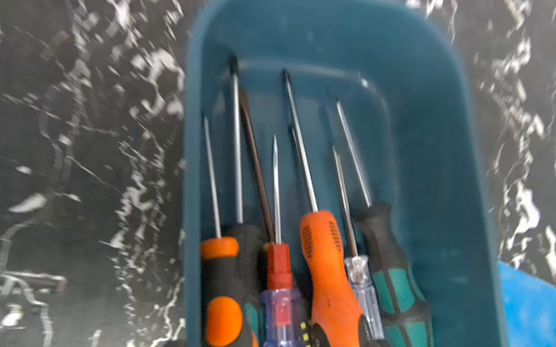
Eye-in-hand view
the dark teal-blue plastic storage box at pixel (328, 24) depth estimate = 0.205 metres
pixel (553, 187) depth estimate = 0.298 metres
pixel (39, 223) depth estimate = 0.176 metres
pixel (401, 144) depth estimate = 0.247 metres
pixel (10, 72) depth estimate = 0.184 metres
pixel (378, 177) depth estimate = 0.237 metres
